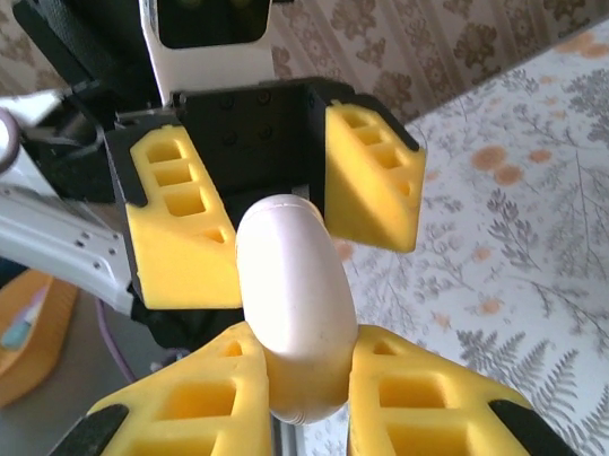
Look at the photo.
object length the case at column 289, row 298 ... 43 mm
measured depth of the case at column 289, row 298 ... 78 mm
the case at column 289, row 298 grip opening ... 21 mm
